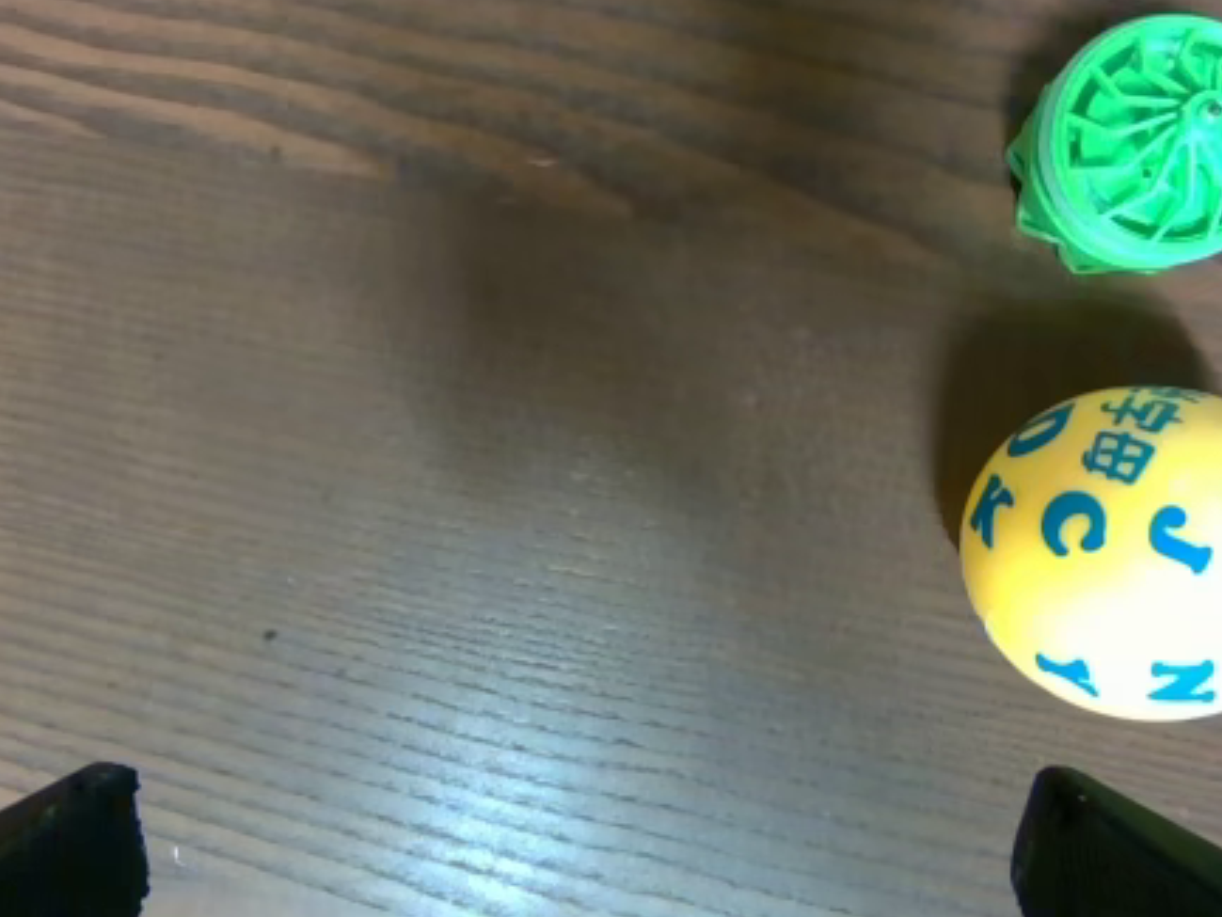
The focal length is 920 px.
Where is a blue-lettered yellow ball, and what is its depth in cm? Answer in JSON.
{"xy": [1152, 520], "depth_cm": 15.7}
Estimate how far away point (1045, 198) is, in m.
0.198
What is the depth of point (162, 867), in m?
0.235
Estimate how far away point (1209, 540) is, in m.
0.154
